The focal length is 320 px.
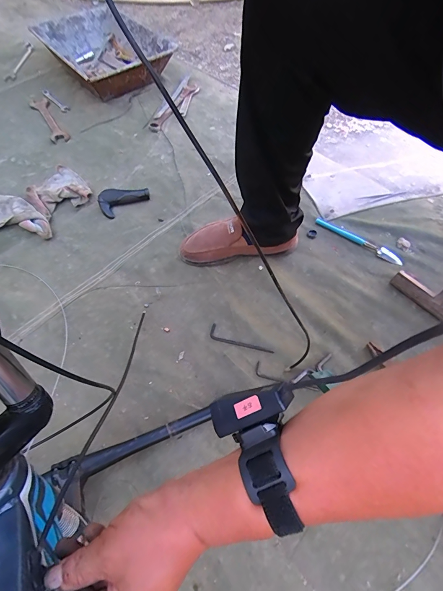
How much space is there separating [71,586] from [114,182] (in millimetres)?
826

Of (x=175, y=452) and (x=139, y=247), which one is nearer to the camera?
(x=175, y=452)

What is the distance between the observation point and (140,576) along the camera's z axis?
0.220 meters

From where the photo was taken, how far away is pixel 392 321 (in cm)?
64.0

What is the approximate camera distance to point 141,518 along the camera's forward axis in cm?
23.7

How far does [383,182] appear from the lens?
83.7 centimetres

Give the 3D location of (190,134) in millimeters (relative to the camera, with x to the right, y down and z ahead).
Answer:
(-27, -141, 285)

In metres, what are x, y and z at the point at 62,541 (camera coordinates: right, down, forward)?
(-0.137, 0.212, 0.269)

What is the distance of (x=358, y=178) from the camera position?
2.784 ft

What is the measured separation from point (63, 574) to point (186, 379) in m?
0.349

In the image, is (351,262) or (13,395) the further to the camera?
(351,262)

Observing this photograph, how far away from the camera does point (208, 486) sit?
249mm

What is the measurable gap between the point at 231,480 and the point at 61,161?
3.059 feet

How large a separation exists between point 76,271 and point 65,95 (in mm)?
713

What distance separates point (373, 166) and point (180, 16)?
109.9 centimetres

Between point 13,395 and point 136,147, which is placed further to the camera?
point 136,147

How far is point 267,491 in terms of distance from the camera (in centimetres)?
22.9

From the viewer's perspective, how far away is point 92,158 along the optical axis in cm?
88.7

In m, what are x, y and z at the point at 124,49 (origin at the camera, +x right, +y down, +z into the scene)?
(-0.335, -0.845, 1.110)

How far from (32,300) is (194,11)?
1452 mm

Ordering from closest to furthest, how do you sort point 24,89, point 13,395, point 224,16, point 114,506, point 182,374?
1. point 13,395
2. point 114,506
3. point 182,374
4. point 24,89
5. point 224,16

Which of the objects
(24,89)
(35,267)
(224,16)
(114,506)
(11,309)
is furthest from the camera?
(224,16)

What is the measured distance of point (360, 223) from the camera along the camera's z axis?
0.762m
